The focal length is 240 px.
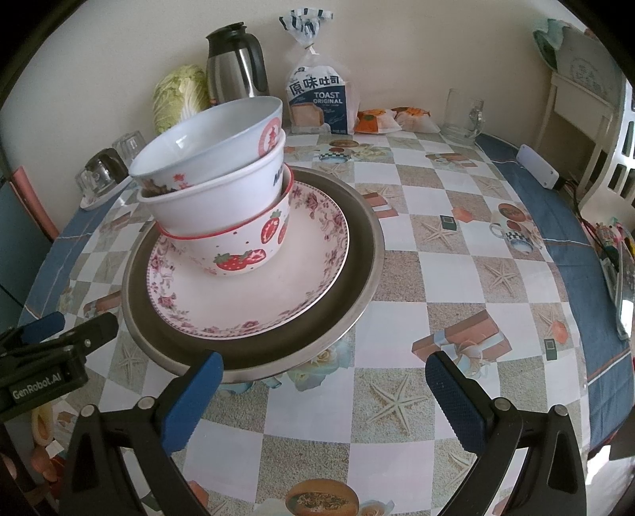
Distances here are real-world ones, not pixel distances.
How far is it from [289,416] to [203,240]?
0.141 metres

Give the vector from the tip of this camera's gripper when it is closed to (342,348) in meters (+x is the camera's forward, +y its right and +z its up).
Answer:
(0.066, 0.016, -0.020)

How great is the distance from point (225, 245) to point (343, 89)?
0.381m

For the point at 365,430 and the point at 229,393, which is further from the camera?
the point at 229,393

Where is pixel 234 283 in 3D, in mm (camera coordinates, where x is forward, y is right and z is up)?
(195, -73, -4)

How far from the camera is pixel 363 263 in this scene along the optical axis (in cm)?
17.5

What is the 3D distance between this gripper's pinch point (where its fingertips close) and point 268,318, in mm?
56

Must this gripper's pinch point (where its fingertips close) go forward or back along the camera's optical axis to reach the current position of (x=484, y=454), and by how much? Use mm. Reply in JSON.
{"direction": "back", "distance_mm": 88}

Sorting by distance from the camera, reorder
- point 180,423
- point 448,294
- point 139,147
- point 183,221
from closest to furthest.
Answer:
point 180,423, point 183,221, point 448,294, point 139,147

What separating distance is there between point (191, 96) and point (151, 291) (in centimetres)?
45.0

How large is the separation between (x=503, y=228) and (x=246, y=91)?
50.0cm

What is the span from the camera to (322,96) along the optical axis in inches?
13.92

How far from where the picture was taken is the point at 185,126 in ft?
0.502

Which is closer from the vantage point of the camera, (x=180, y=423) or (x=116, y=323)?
(x=180, y=423)

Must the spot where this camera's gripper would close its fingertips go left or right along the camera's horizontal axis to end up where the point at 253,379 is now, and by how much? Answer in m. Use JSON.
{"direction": "left", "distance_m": 0.039}

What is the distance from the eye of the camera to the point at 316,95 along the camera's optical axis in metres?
0.353

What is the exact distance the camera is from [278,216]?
6.32 inches

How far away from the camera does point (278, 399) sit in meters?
0.173

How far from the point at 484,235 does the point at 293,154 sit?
327 mm

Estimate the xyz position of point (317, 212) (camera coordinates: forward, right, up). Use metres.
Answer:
(0.227, -0.005, 0.065)

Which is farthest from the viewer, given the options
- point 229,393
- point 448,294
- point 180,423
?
point 448,294

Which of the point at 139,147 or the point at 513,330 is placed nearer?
the point at 513,330

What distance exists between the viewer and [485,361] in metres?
0.173

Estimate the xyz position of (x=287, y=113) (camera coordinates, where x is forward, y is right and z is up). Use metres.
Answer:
(0.496, -0.085, 0.410)

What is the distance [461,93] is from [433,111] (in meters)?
0.098

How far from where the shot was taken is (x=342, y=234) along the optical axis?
19.1cm

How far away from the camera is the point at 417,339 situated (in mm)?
193
